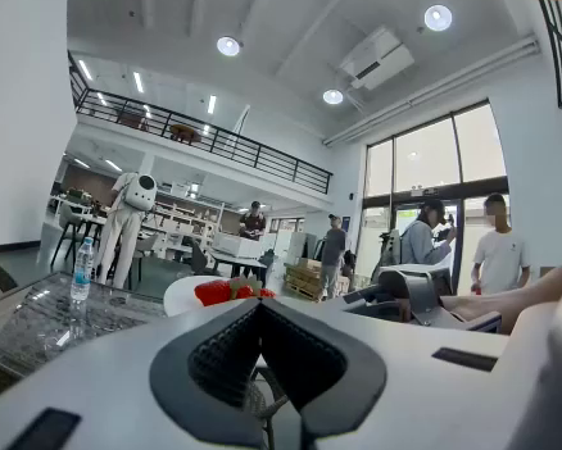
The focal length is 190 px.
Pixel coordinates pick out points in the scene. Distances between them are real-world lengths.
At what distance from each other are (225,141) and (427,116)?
4935 millimetres

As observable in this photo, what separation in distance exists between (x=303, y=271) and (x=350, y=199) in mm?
2314

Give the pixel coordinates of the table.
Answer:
(23, 326)

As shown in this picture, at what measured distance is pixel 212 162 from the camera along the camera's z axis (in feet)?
13.511

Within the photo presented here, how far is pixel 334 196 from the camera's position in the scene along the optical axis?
18.628ft

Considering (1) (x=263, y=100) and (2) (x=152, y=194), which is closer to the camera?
(2) (x=152, y=194)

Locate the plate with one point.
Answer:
[187, 294]

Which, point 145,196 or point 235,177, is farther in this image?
point 235,177

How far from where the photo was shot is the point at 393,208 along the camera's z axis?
4.209m

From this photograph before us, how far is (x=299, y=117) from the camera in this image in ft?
17.325

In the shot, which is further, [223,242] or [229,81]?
[229,81]

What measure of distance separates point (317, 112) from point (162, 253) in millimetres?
5925

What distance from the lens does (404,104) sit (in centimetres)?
348.9

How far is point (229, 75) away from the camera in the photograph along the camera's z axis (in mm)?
4241

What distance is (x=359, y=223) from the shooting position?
16.204ft

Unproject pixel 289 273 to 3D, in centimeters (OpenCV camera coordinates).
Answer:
(20.8, 117.3, 465.3)

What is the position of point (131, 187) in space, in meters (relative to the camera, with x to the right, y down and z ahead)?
(-1.504, -0.354, 1.600)

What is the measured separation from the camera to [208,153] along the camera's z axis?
3996mm

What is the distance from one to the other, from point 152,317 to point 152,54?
6178 millimetres
